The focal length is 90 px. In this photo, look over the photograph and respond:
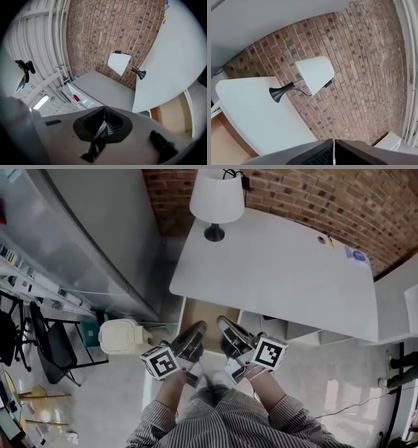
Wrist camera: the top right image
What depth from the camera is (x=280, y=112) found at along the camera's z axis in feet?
1.628

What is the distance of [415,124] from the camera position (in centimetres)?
114.8

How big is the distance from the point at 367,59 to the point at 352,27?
39.0 cm

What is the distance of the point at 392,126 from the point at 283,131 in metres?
2.120

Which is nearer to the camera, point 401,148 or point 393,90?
point 393,90

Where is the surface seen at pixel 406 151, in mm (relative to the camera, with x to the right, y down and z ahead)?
(2573, 1972, 1359)

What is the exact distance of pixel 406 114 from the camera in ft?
4.655

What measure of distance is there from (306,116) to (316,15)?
93.5 centimetres

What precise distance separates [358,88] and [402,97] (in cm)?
118.6

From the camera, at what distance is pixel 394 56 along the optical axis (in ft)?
3.339

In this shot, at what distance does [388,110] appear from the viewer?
3.902 ft

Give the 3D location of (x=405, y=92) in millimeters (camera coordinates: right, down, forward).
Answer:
(1756, 152, 1245)

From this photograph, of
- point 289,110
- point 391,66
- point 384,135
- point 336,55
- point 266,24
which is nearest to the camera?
point 266,24

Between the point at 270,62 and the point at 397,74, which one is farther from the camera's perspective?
the point at 397,74

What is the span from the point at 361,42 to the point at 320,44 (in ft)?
1.517

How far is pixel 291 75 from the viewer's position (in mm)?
812

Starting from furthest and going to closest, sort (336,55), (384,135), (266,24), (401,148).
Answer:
(401,148), (384,135), (336,55), (266,24)

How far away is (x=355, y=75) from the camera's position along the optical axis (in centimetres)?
93.6

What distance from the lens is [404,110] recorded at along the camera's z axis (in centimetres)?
136.7

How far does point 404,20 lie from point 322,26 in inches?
53.46

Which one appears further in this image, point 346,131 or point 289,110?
point 346,131

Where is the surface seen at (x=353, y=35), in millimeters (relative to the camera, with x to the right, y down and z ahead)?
(380, -500, 849)

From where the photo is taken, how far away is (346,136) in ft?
3.560
